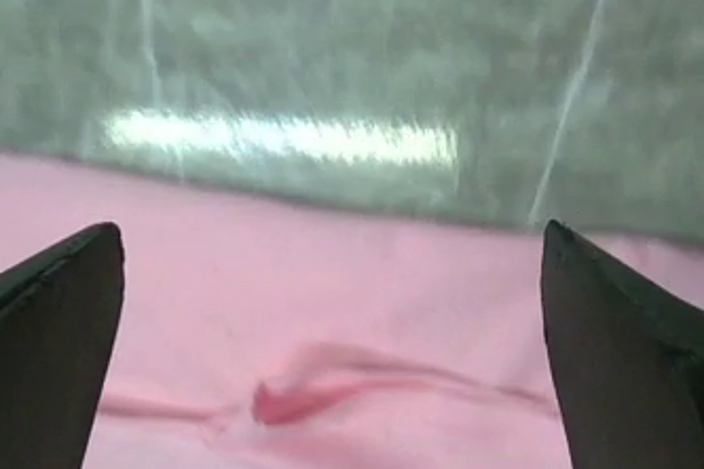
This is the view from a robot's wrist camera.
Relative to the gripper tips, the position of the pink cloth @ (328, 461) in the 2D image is lower.
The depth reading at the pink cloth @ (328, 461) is 33.5 cm.
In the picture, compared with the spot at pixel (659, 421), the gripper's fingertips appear higher.
